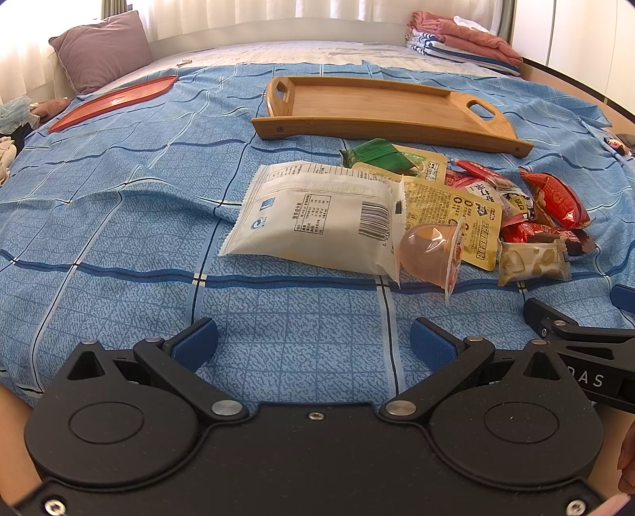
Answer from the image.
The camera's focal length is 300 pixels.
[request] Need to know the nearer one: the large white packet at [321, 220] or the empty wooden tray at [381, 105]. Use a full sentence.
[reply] Between the large white packet at [321, 220] and the empty wooden tray at [381, 105], the one closer to the camera is the large white packet.
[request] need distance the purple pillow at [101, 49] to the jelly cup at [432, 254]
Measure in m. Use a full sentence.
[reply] Measured in 3D, the distance from the purple pillow at [101, 49] to the jelly cup at [432, 254] is 1.576 meters.
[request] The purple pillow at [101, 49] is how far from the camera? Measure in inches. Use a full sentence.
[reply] The camera is separated from the purple pillow at [101, 49] by 33.5 inches.
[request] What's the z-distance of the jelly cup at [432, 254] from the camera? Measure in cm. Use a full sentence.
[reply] The estimated depth of the jelly cup at [432, 254] from the camera is 15.3 centimeters.
